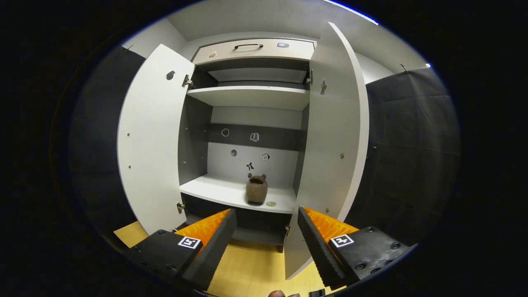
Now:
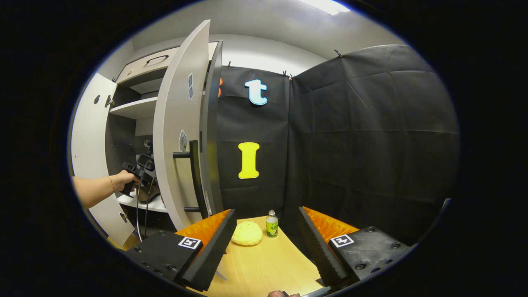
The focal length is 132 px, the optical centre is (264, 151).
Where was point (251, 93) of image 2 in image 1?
hidden
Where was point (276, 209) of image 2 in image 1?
hidden
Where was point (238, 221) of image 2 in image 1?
hidden
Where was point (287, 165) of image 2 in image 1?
hidden
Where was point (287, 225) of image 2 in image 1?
hidden
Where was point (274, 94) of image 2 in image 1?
hidden
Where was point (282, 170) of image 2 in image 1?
hidden
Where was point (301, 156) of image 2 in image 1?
[369, 166]
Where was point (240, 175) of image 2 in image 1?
hidden
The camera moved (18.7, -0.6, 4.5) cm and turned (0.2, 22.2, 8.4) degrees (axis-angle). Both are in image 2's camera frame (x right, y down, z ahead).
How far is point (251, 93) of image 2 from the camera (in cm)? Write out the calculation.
Same point in image 1: hidden, so can't triangulate
Depth by eye ≈ 101.6 cm
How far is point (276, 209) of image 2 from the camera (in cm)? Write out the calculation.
Same point in image 1: hidden, so can't triangulate
Depth by eye ≈ 122.4 cm
